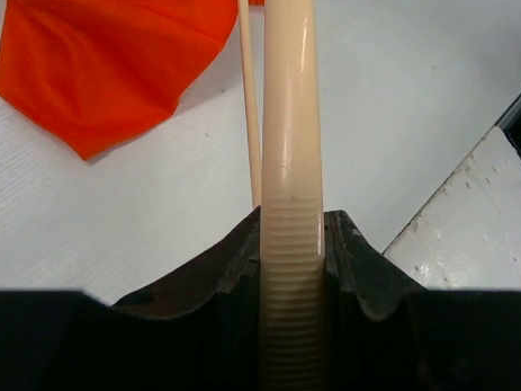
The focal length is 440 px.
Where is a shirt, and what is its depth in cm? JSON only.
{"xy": [106, 14], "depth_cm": 27.3}
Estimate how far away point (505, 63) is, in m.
0.520
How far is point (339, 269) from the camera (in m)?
0.089
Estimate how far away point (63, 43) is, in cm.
29.1
